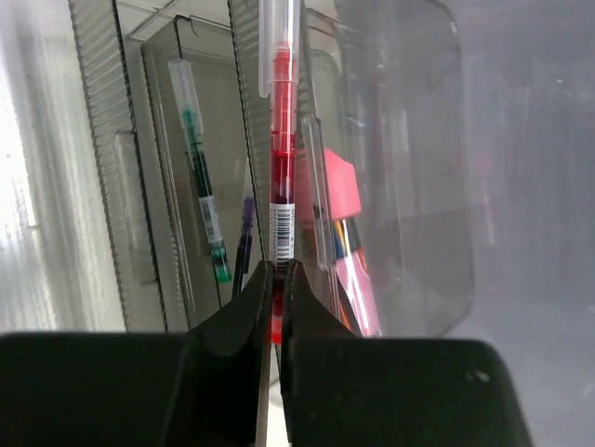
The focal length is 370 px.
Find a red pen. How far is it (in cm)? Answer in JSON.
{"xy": [284, 101], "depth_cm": 13.5}
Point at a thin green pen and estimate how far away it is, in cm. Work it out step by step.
Pixel: (180, 70)
Endpoints: (178, 60), (223, 282)
Size in the image = √((223 - 178)² + (282 - 60)²) = 227 px
True size ≈ 14.2 cm
Distance = focal length · true size / size in the image = 370 · 14.2 / 227 = 23.1 cm
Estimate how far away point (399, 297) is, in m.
0.33
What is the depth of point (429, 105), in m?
0.30
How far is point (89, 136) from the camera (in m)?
0.24
